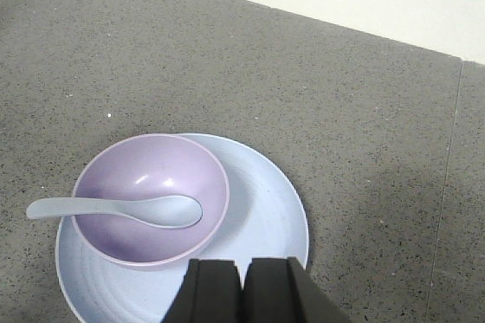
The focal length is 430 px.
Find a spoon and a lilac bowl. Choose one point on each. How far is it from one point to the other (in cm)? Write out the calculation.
Spoon: at (170, 211), depth ≈ 40.3 cm
Lilac bowl: at (141, 167), depth ≈ 41.0 cm
Gap across the image ≈ 5.0 cm
Depth gap = 41.0 − 40.3 = 0.7 cm
Straight-line distance = √(gap across the image² + depth gap²) = √(5.0² + 0.7²) = 5.0 cm
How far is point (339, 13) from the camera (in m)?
0.595
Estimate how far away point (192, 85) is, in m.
0.524
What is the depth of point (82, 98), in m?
0.503
